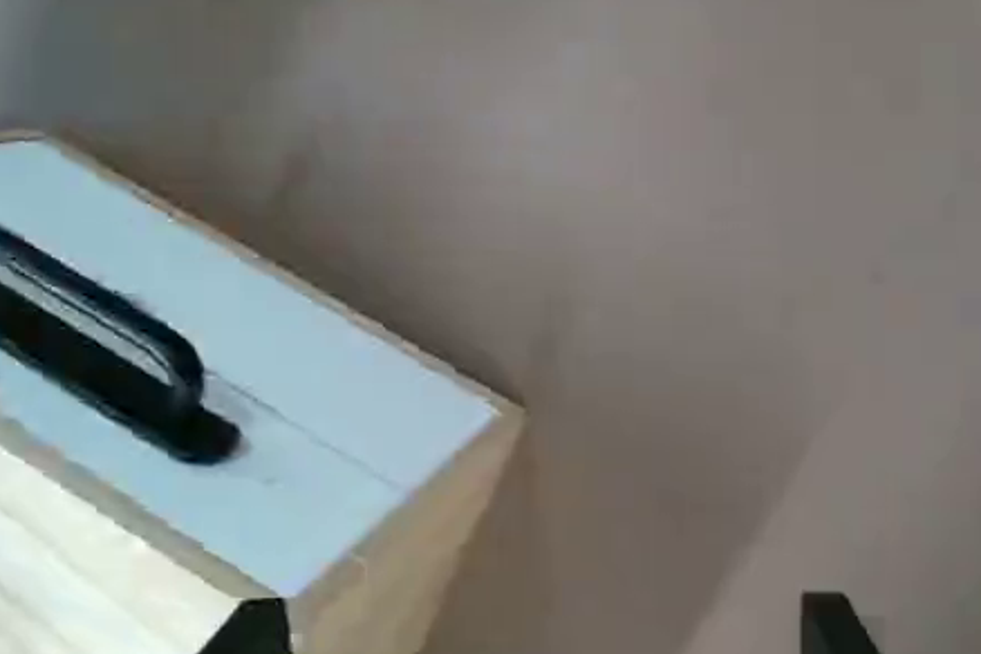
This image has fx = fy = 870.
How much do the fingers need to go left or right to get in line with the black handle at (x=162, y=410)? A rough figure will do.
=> Approximately 6 in left.
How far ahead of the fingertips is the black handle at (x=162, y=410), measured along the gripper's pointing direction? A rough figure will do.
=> 7 in in the pointing direction.
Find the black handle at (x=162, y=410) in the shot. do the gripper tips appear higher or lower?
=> In the shot, the gripper tips appear lower than the black handle at (x=162, y=410).
